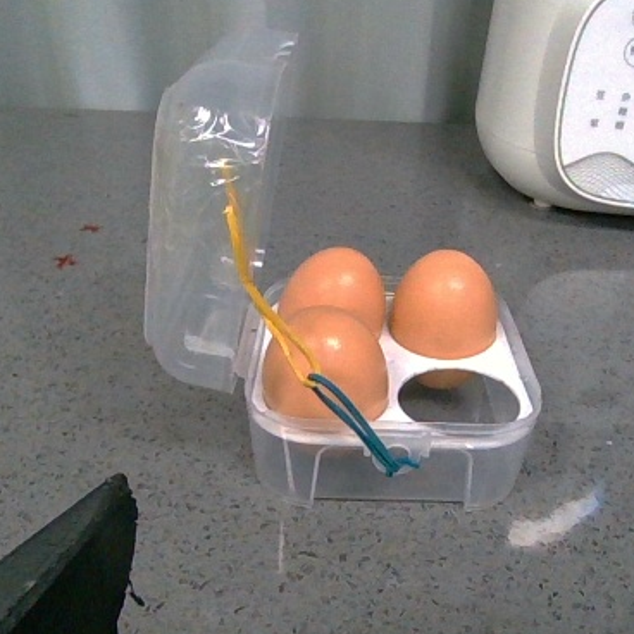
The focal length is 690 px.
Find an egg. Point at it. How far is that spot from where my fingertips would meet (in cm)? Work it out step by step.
Where the fingertips would meet: pixel (414, 501), depth ≈ 10.2 cm
Egg: pixel (341, 278), depth ≈ 25.7 cm
Ahead = object depth - fingertip depth = 25.7 - 10.2 = 15.5 cm
Right of the fingertips ≈ -1.3 cm
Down from the fingertips ≈ -5.1 cm
Total distance = √(ahead² + right² + down²) = √(15.5² + (-1.3)² + (-5.1)²) = 16.4 cm
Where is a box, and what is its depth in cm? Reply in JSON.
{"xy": [219, 126], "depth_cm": 16.7}
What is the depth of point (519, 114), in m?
0.454
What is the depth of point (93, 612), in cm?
8.6
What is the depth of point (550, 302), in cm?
37.5
